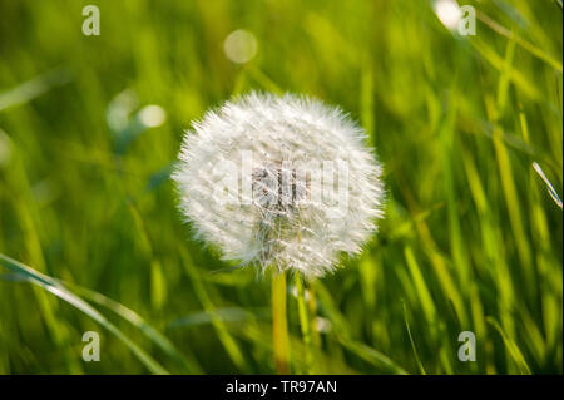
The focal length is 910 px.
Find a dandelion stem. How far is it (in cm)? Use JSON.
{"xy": [280, 324], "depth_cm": 20.4}
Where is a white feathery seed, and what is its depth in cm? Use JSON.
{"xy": [278, 183], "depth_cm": 19.5}
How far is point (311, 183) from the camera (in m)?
0.198
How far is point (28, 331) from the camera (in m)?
0.263
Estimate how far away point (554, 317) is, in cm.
23.3
